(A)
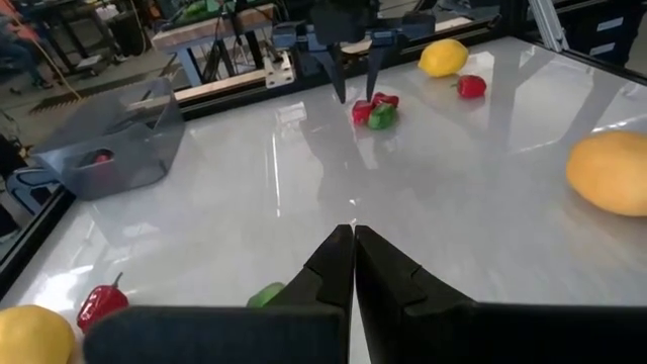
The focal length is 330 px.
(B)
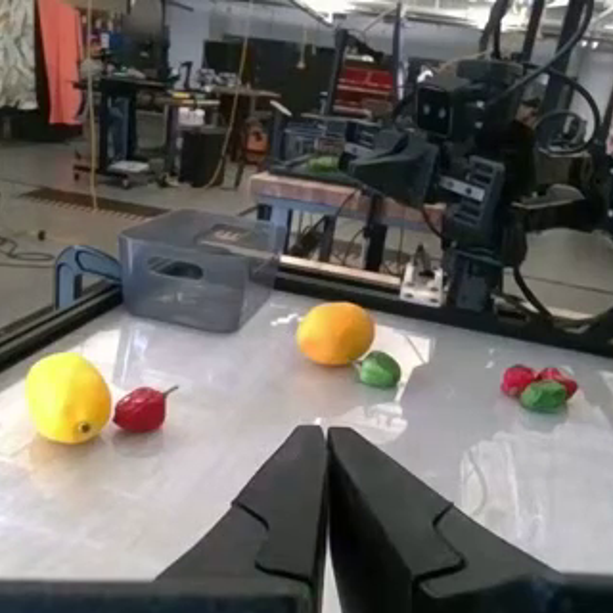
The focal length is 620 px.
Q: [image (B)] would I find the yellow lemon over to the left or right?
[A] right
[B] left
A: B
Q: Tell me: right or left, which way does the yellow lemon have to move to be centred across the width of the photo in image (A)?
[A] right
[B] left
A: B
